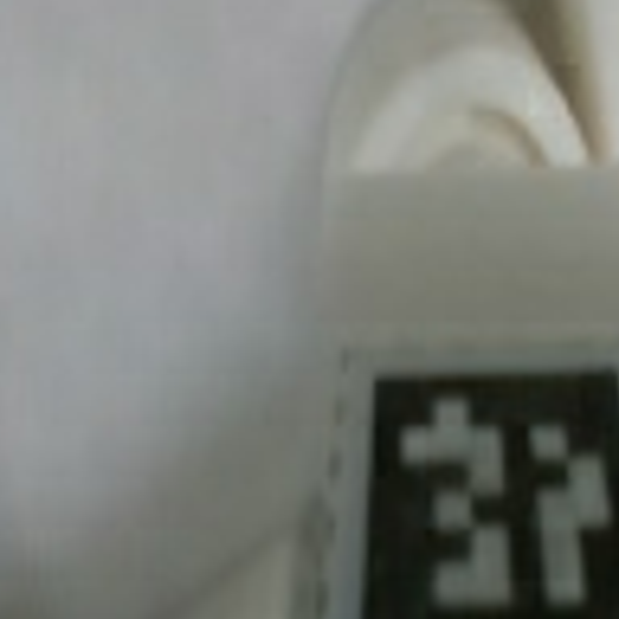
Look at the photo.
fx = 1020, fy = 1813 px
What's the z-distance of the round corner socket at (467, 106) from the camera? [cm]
It's 12.0 centimeters away.
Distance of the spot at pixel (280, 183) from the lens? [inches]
Somewhere near 5.7 inches.
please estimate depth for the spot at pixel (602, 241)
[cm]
It's 9.2 centimeters away.
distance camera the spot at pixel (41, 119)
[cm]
Its depth is about 14.3 centimeters.
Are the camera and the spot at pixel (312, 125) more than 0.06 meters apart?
yes
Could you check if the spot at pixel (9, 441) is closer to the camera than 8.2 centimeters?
no
